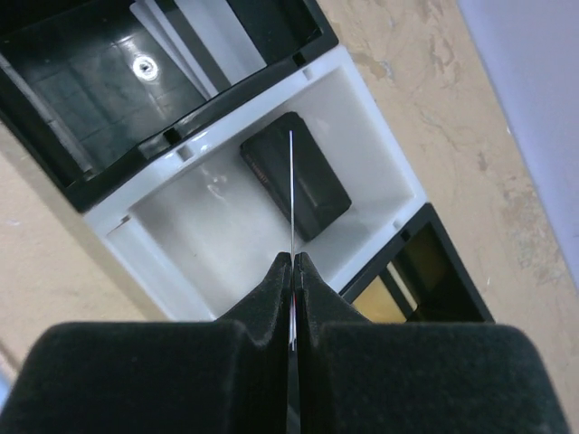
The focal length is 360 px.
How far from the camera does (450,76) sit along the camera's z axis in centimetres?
38.3

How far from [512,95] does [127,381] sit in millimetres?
510

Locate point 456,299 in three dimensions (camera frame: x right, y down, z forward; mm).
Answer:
(134, 65, 293)

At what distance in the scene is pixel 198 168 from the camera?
0.252 meters

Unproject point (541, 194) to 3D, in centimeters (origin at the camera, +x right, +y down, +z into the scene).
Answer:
(31.8, -3.5, 45.4)

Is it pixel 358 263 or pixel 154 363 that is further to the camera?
pixel 358 263

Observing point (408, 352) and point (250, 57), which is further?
point (250, 57)

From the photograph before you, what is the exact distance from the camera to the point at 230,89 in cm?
18.2

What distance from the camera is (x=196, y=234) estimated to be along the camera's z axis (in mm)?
251

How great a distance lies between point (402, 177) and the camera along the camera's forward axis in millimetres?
241

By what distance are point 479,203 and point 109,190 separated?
1.220 ft

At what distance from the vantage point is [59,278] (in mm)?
214

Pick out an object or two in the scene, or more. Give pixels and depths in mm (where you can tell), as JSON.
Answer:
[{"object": "tray", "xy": [181, 163], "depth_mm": 172}, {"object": "thin credit card", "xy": [291, 180]}, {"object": "dark card", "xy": [317, 193], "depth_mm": 283}]

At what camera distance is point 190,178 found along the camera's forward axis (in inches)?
9.83

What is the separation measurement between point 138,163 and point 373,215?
160 mm

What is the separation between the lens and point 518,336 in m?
0.034

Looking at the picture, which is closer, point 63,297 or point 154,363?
point 154,363

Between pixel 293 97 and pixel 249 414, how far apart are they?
0.188m
